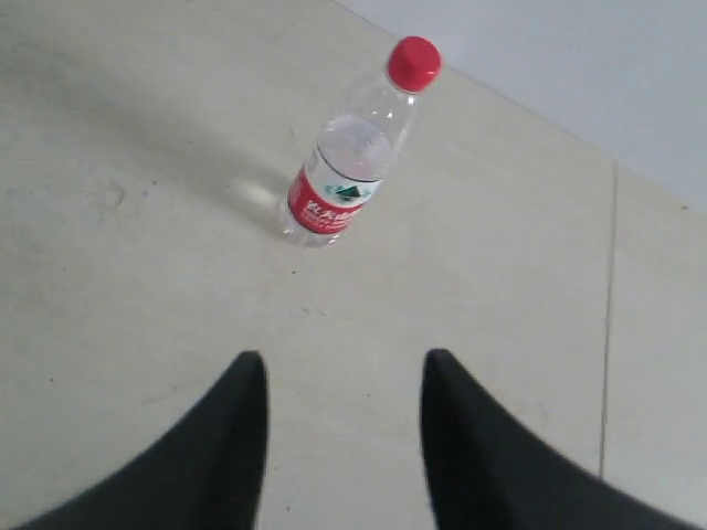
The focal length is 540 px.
Give the depth of the bottle relative to the camera. (Unit: cm) Just the number.
41.3

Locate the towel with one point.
towel not visible

Find the real distance, not the image one, between the point at [429, 38] and the point at [41, 387]. (Unit: cm) Just the number.
55.5

